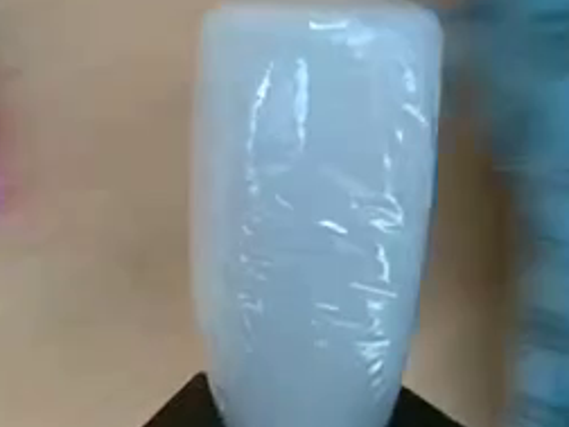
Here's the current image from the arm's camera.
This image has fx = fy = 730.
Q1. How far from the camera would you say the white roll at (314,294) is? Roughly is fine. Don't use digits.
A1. Eight centimetres.

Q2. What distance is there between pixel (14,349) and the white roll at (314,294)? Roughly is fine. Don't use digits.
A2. Nine centimetres.

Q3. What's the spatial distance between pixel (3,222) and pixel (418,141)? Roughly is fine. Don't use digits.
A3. Nine centimetres.

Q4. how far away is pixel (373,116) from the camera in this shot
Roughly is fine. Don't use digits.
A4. Eight centimetres.

